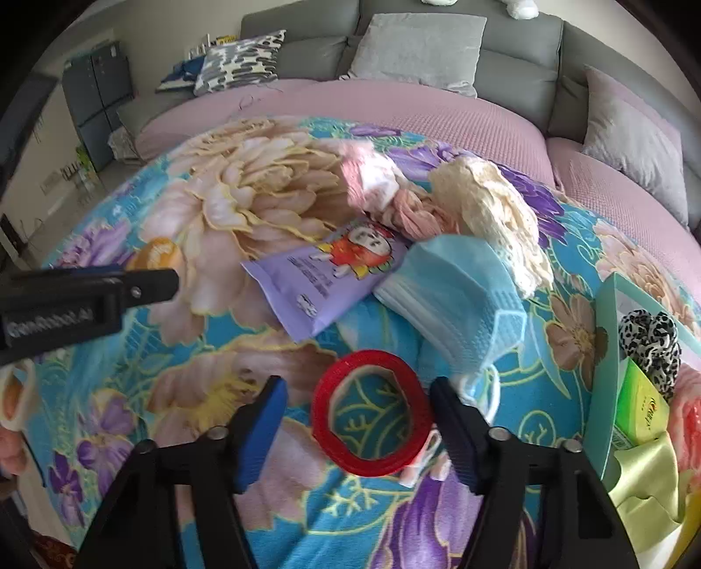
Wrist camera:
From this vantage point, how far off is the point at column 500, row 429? 7.3 centimetres
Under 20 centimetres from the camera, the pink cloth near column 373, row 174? Yes
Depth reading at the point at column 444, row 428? 9.2 centimetres
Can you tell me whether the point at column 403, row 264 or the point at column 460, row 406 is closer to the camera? The point at column 460, row 406
